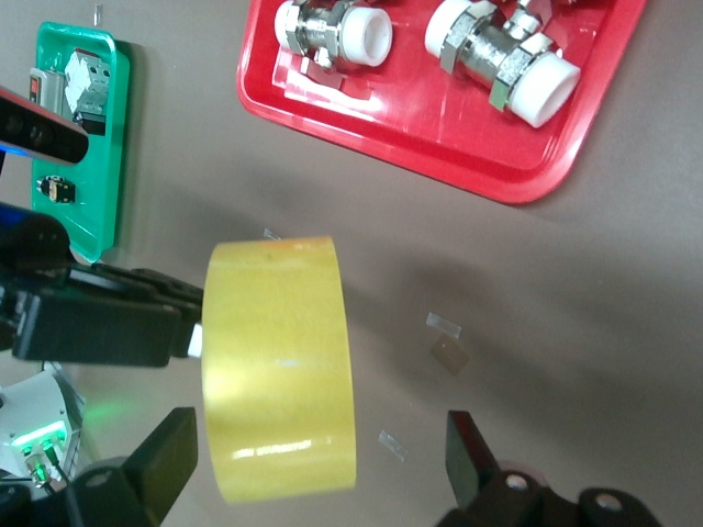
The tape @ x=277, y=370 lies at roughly 6.1 inches from the camera.
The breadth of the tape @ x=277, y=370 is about 2.1 inches.
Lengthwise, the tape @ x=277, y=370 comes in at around 4.2 inches.
